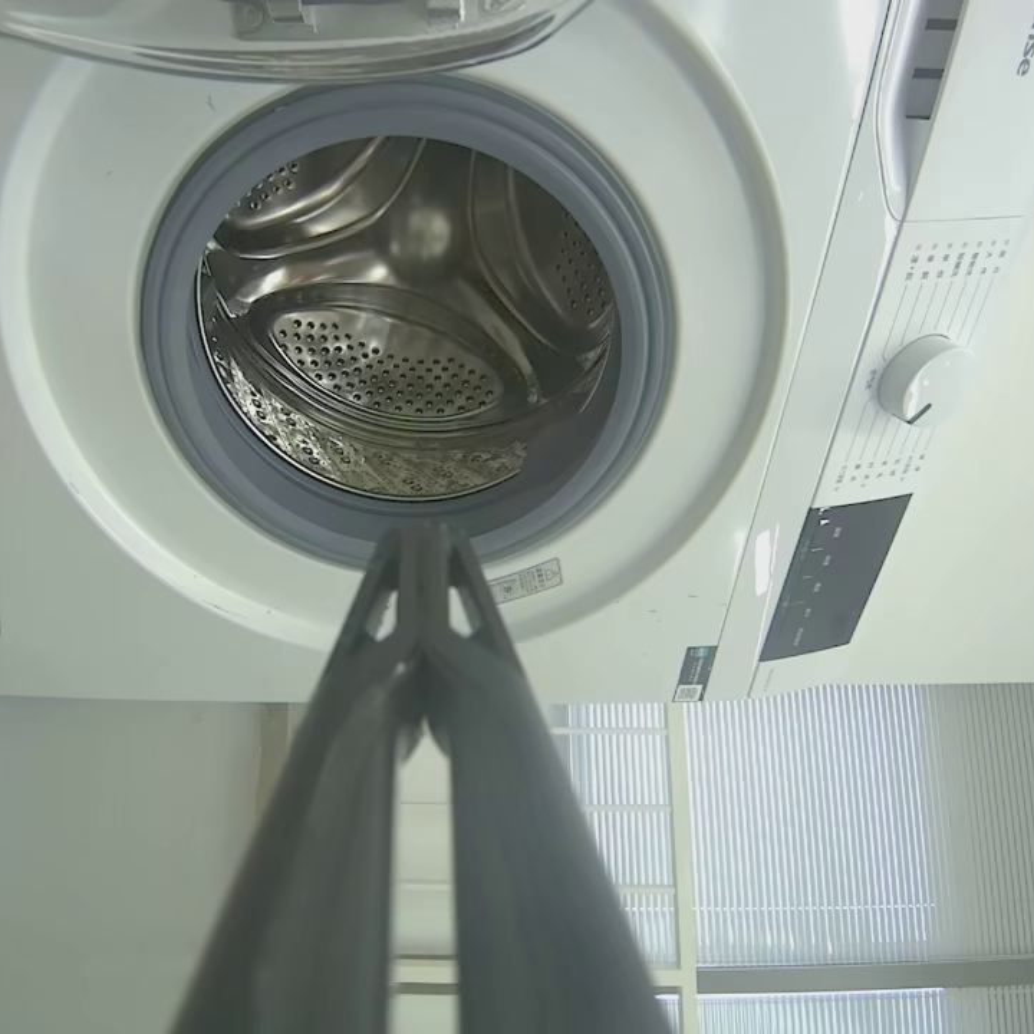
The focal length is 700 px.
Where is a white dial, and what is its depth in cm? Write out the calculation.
Location: (927, 375)
Edges: (901, 418), (950, 341)
Span in the image = √((950 − 901)² + (418 − 341)²) = 91 px
Actual span ≈ 5.5 cm
Distance from the camera = focal length × actual span ÷ span in the image = 700 × 5.5 ÷ 91 = 42.3 cm
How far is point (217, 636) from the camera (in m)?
0.562
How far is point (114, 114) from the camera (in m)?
0.381
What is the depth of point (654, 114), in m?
0.373
